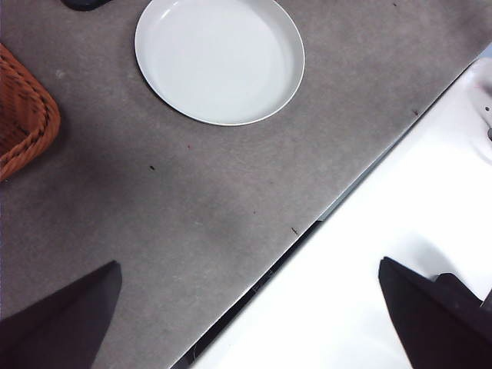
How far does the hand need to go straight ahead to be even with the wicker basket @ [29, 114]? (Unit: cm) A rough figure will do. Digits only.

20

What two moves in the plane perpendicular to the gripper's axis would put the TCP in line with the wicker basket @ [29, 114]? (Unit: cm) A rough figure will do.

left 19, up 2

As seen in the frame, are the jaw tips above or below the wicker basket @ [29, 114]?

below

